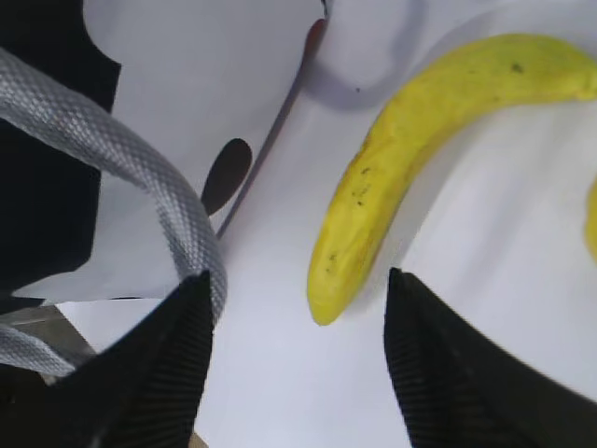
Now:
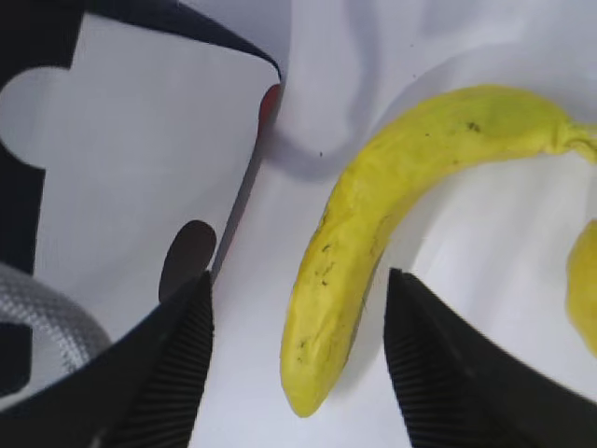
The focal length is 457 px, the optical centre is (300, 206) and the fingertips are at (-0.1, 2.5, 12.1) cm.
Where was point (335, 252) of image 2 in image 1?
[374, 175]
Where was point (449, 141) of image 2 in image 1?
[492, 80]
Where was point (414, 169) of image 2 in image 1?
[457, 103]
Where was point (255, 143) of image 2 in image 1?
[298, 71]
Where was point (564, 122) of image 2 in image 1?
[595, 71]
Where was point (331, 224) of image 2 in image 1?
[372, 149]
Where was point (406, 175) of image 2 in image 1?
[448, 109]
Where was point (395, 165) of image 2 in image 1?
[439, 99]
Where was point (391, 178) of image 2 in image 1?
[434, 111]
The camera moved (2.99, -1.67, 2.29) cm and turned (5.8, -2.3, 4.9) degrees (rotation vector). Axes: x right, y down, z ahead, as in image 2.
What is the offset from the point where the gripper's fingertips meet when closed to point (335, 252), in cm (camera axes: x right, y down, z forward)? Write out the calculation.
Same point in image 1: (374, 175)
Lens distortion: small
Without the rotation = (374, 175) rotated by (-5.8, 2.3, -4.9) degrees = (392, 214)
Disparity in x = 392 - 335 = 57 px
Pixels from centre = 392 - 300 = 92 px
Depth = (focal length × move right - pixels from centre × move ahead) / disparity = (457 × 2.99 - 92 × 2.29) / 57 = (1366.43 - 210.68) / 57 = 1155.75 / 57 = 20.3 cm
Right of the camera = (x - centre x) × depth / focal length = (335 - 300) × 20.3 / 457 = 1.6 cm
Down from the camera = (y - centre y) × depth / focal length = (252 - 206) × 20.3 / 457 = 2.0 cm
Offset = (right, down, depth) - fingertips = (1.6, 2.0, 20.3) - (-0.1, 2.5, 12.1) = (1.7, -0.5, 8.2) cm
Between the fingers? no
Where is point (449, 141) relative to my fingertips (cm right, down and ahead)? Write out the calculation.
Same point in image 1: (492, 80)
Lens distortion: small
Without the rotation = (492, 80) rotated by (-5.8, 2.3, -4.9) degrees = (499, 110)
Disparity in x = 499 - 449 = 50 px
Pixels from centre = 499 - 300 = 199 px
Depth = (focal length × move right - pixels from centre × move ahead) / disparity = (457 × 2.99 - 199 × 2.29) / 50 = (1366.43 - 455.71) / 50 = 910.72 / 50 = 18.2 cm
Right of the camera = (x - centre x) × depth / focal length = (449 - 300) × 18.2 / 457 = 5.9 cm
Down from the camera = (y - centre y) × depth / focal length = (141 - 206) × 18.2 / 457 = -2.6 cm
Offset = (right, down, depth) - fingertips = (5.9, -2.6, 18.2) - (-0.1, 2.5, 12.1) = (6.0, -5.1, 6.1) cm
Between the fingers? no
